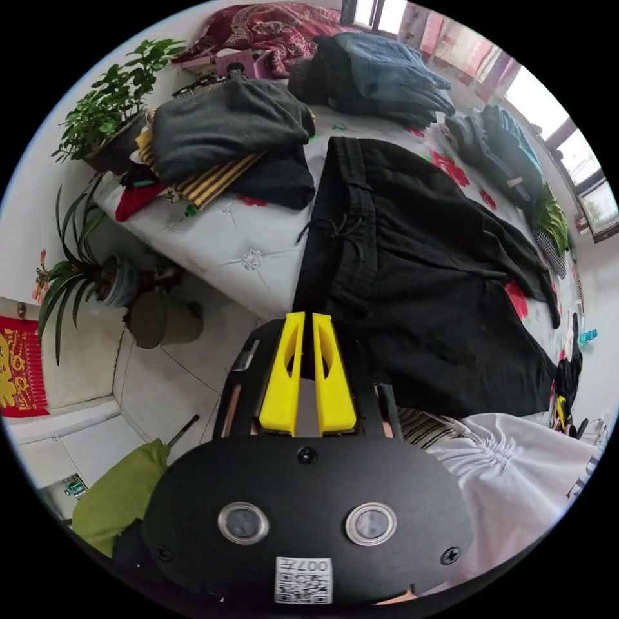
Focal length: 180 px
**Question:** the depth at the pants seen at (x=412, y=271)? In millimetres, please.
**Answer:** 287

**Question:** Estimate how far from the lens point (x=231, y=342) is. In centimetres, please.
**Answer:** 119.0

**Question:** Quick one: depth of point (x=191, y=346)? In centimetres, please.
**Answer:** 116.2

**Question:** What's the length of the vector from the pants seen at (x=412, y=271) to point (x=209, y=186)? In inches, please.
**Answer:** 16.0

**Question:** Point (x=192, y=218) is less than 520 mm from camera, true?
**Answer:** Yes.

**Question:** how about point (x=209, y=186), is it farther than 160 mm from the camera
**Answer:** Yes.

